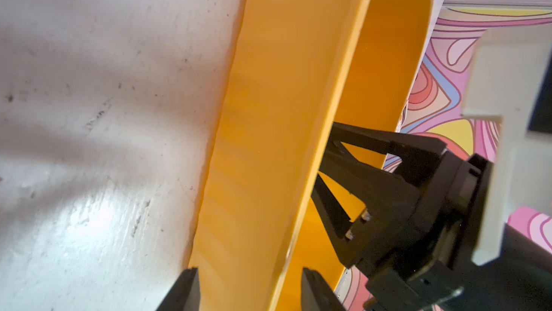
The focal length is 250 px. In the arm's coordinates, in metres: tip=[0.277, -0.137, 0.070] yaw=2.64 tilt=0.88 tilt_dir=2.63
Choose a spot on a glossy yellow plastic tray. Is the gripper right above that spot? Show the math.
Glossy yellow plastic tray: pixel (331, 37)
Spot straight below the gripper: (160, 212)
Gap right in the picture ~ 0.045 m
Gap up in the picture ~ 0.078 m
Picture right, in the arm's axes = (cos(yaw), sin(yaw)) = (cos(2.64), sin(2.64)) = (-0.877, 0.481)
Picture up, in the arm's axes = (-sin(yaw), cos(yaw)) = (-0.481, -0.877)
Move = gap right * picture right + gap up * picture up = 0.045 * (-0.877, 0.481) + 0.078 * (-0.481, -0.877) = (-0.077, -0.047) m
Goal = tip + move = (0.277, -0.137) + (-0.077, -0.047) = (0.200, -0.184) m
Distance to move = sqrt((-0.077)**2 + (-0.047)**2) = 0.090 m
Lined up (within 0.02 m)? 0.090 >= 0.02, so no
